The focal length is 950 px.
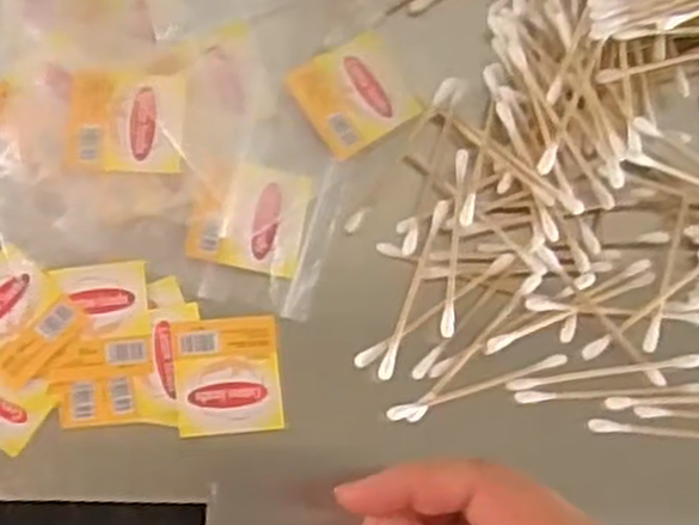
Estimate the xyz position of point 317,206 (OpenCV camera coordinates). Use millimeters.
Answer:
(-15, -20, 367)

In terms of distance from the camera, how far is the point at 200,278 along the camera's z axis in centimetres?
35.7

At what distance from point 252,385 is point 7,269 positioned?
10.2 cm

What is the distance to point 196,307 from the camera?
0.35m

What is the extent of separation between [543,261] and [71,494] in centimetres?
19.4

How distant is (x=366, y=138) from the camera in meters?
0.37

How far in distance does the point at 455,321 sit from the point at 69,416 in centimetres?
14.8

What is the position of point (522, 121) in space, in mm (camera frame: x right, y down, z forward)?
(62, -52, 381)

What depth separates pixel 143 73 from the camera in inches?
14.16

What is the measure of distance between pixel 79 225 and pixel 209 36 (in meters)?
0.09

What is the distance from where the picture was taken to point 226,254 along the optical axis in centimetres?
35.7

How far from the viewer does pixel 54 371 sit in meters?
0.34

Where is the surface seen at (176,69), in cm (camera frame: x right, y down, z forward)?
(-6.8, -7.2, 36.2)

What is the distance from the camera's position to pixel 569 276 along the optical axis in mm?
373

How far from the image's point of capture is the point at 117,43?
14.72 inches

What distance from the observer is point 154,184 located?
35.2 centimetres
